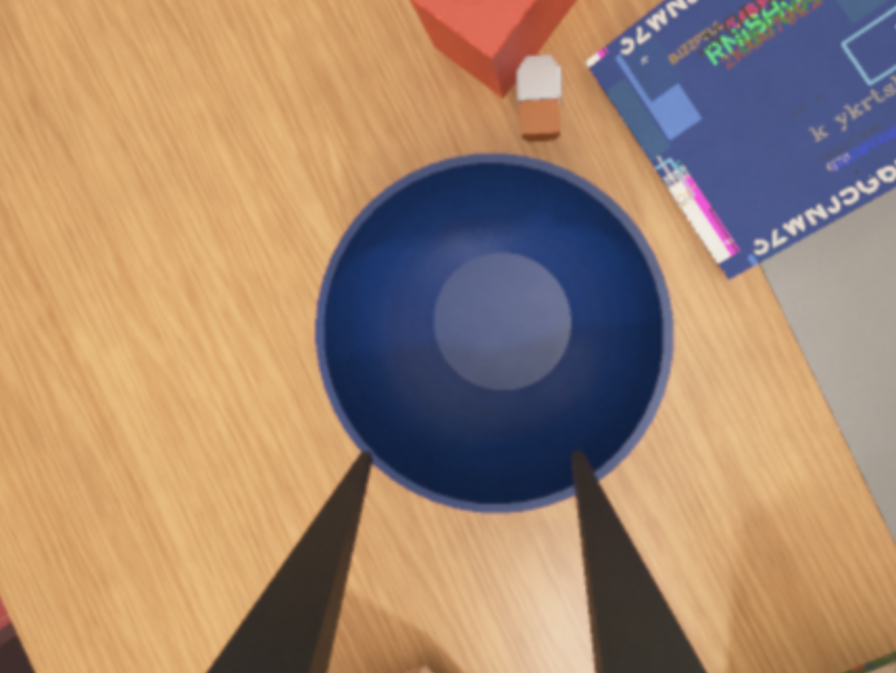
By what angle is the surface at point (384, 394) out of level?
61°.
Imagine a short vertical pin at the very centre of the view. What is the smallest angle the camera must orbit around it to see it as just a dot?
14°.
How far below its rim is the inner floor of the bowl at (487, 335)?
4.7 centimeters.
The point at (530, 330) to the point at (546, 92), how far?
9.6 centimeters.
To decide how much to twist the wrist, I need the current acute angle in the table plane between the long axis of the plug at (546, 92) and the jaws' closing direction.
89°.
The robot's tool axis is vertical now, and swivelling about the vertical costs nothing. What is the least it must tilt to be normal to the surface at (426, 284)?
38°.
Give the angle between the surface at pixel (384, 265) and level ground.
58°.
